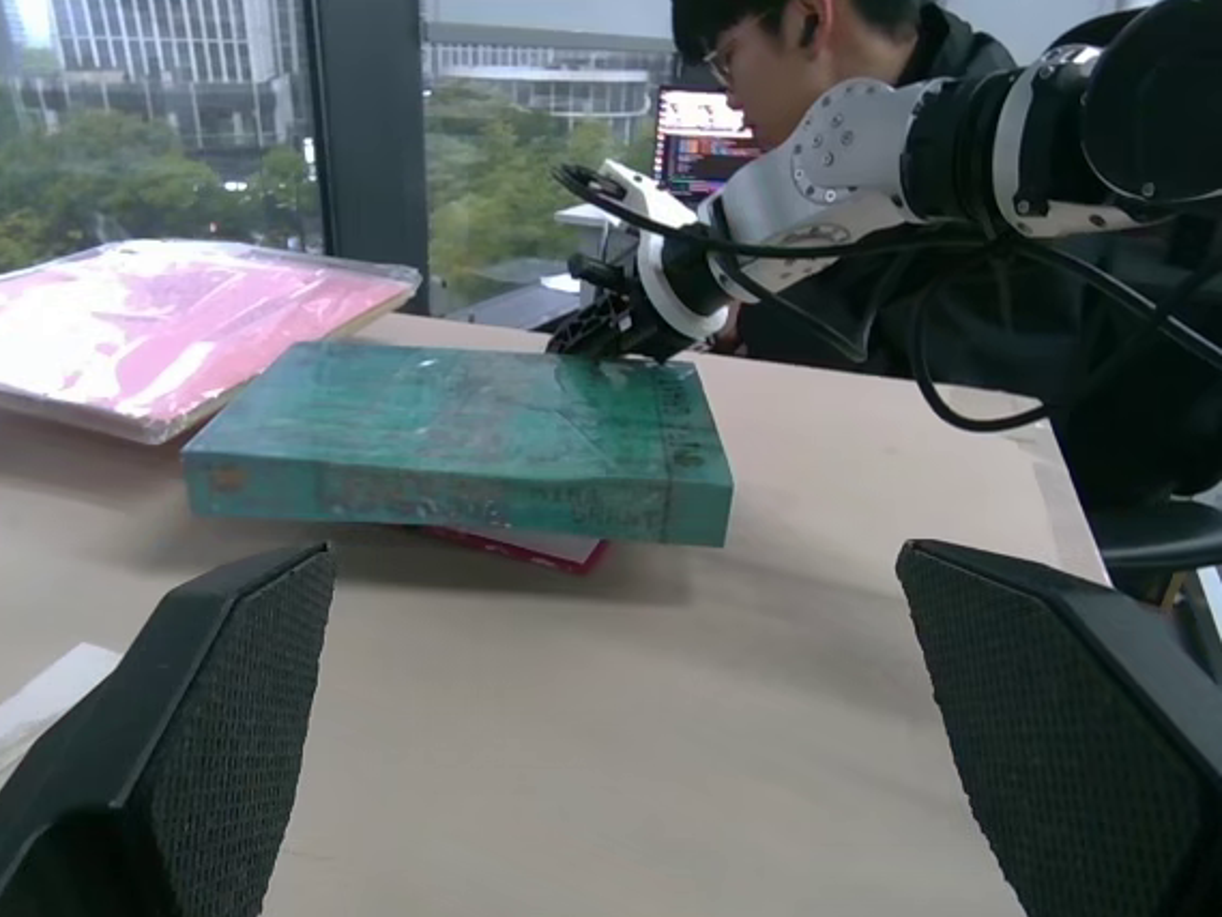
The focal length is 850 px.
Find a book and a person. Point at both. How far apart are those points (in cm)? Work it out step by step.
Book: pixel (469, 437), depth ≈ 39.7 cm
Person: pixel (812, 52), depth ≈ 74.1 cm
Gap across the image ≈ 46.5 cm
Depth gap = 74.1 - 39.7 = 34.4 cm
Straight-line distance = √(gap across the image² + depth gap²) = √(46.5² + 34.4²) = 57.8 cm
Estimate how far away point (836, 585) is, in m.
0.396
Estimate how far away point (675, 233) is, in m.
0.419
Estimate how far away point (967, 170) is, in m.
0.318
